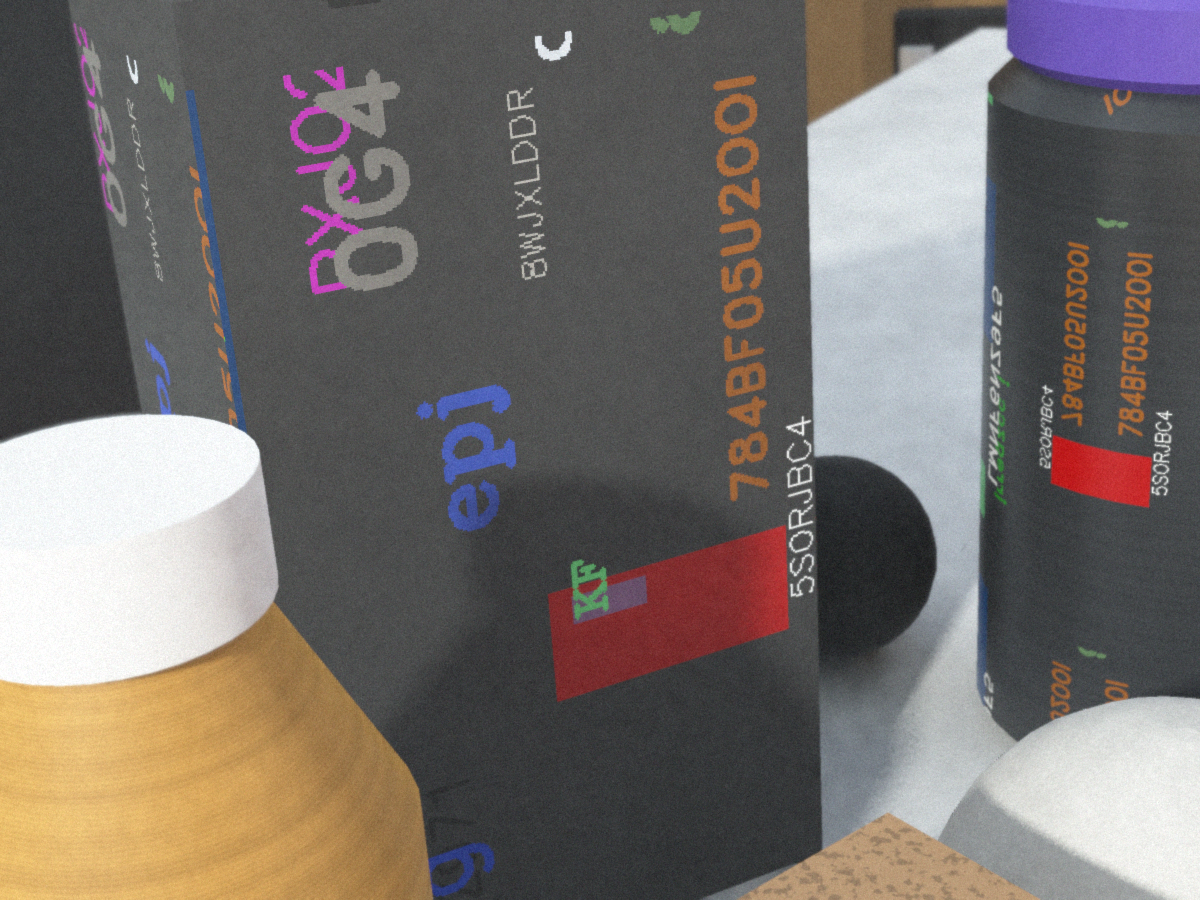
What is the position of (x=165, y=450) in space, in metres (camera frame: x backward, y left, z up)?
(-0.169, 0.041, 0.000)

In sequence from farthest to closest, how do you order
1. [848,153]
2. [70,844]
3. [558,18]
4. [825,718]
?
[848,153] → [825,718] → [558,18] → [70,844]

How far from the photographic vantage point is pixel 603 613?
0.280 m

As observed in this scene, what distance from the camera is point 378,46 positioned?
234 mm

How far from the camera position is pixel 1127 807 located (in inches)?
8.64

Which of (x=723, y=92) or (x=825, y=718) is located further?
(x=825, y=718)

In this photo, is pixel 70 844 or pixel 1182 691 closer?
pixel 70 844

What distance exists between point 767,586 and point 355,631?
0.071 metres

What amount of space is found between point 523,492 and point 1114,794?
94 millimetres

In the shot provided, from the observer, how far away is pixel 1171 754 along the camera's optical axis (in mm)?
224

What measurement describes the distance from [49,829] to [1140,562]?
20.3 cm

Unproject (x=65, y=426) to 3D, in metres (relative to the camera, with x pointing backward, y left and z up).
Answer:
(-0.176, 0.052, 0.002)

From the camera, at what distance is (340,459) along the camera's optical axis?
25.1cm

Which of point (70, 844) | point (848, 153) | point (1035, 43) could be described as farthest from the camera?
point (848, 153)

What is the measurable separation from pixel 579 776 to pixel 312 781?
0.415 ft

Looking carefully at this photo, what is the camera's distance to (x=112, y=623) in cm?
15.3

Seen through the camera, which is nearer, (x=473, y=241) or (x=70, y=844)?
(x=70, y=844)

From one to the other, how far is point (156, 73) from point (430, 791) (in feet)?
0.374

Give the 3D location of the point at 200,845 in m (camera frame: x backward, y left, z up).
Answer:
(-0.158, 0.035, -0.035)

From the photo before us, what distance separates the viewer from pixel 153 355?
0.286 meters

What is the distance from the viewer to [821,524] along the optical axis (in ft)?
1.181

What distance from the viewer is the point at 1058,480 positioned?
30.9 cm

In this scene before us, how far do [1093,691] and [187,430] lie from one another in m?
0.199
